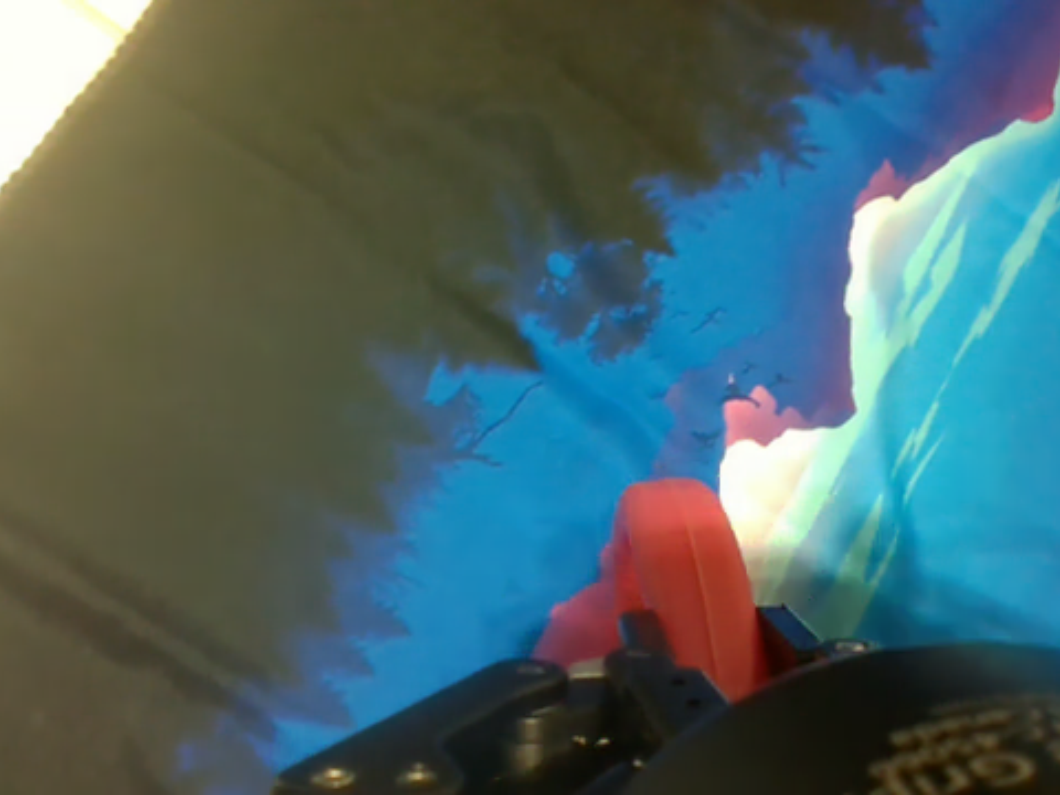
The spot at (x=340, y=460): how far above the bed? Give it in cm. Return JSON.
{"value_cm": 0.0}

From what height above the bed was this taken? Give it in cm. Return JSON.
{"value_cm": 49.1}

